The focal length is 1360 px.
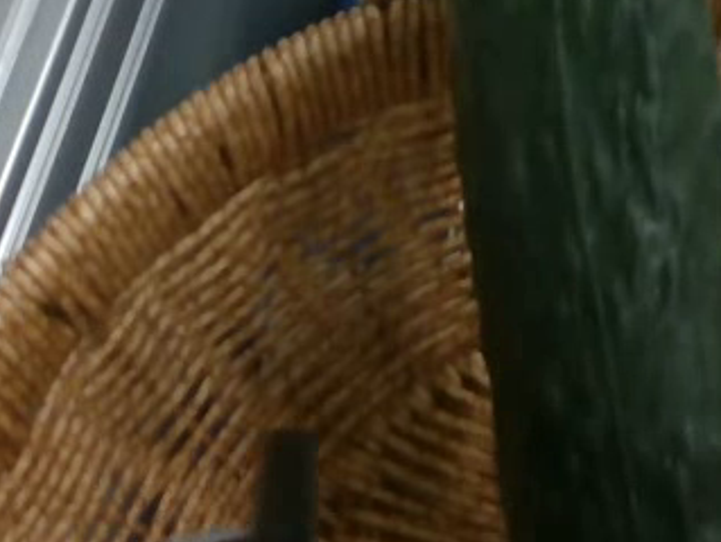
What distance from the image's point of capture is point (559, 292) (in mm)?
183

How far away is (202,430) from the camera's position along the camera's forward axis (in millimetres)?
261

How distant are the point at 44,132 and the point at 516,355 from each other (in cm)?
27.7

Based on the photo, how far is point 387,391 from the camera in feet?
0.893

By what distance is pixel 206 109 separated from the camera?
238 millimetres

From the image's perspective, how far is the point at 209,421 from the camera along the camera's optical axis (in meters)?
0.262

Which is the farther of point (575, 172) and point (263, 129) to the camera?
point (263, 129)

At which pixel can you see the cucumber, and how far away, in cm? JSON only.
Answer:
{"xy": [604, 213], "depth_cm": 18.1}

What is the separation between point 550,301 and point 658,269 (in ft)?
0.049

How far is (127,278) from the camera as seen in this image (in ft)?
0.799

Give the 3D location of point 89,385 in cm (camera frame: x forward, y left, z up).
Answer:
(24.6, 4.9, -2.0)

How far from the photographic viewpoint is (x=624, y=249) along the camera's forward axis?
0.181 meters

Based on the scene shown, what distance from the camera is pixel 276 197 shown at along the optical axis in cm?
25.3

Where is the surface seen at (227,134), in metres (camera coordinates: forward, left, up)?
(0.241, 0.024, 0.024)

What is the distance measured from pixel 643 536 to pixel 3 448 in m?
0.114

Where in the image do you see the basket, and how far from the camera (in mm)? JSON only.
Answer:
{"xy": [200, 306], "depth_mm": 254}

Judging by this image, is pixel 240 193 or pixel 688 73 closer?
pixel 688 73
